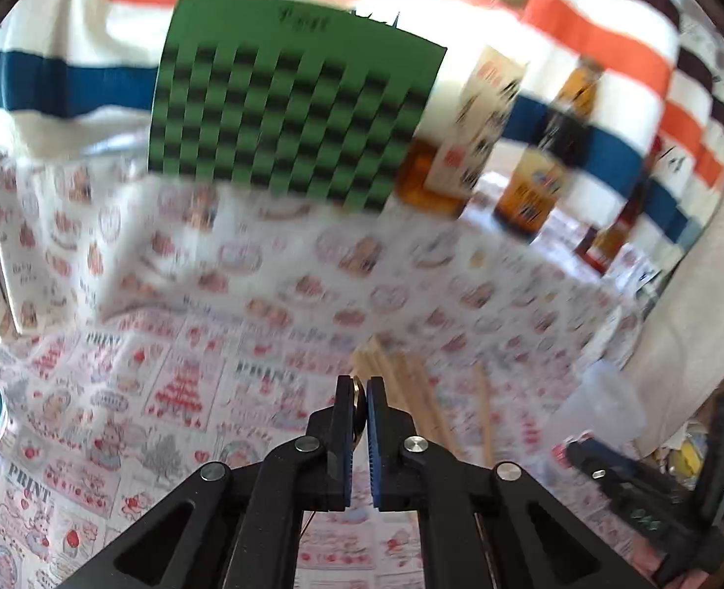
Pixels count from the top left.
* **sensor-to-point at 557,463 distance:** 9.1in
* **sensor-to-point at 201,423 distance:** 7.2in
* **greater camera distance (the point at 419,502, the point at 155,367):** The point at 155,367
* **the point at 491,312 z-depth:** 12.0in
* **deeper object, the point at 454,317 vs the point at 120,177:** The point at 454,317
